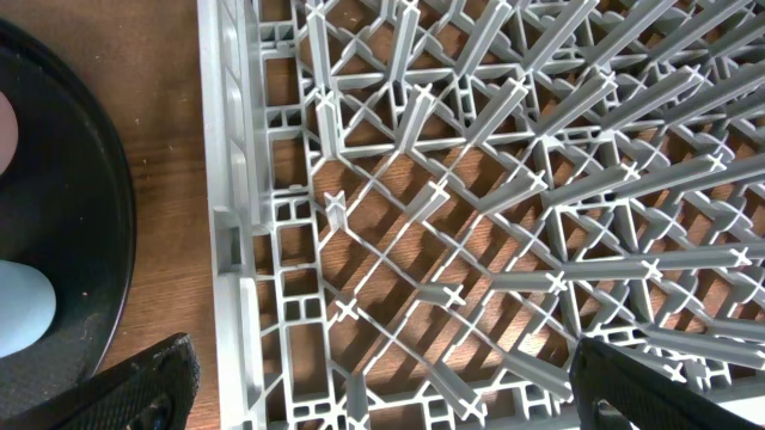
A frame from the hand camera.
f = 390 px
| the light-blue cup @ (x=28, y=296) approach depth from fingertips | 12.0 cm |
| the light-blue cup @ (x=28, y=296) side relative to gripper (left/right) | left |
